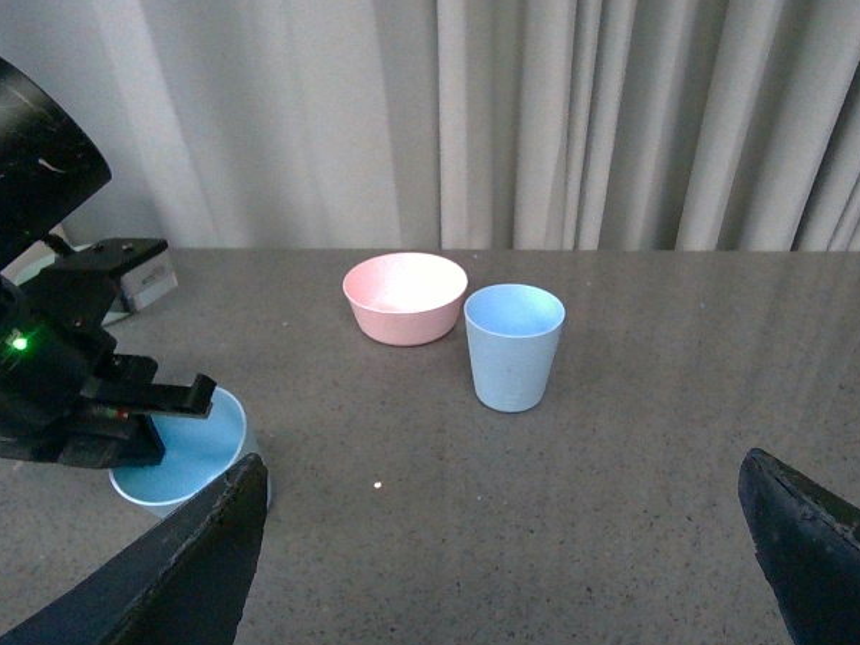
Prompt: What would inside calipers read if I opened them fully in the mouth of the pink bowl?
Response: approx. 116 mm

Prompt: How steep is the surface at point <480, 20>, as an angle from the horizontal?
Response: approx. 87°

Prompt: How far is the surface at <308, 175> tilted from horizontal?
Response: approx. 82°

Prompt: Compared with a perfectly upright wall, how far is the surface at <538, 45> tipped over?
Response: approx. 5°

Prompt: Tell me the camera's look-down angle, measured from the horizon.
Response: approx. 31°

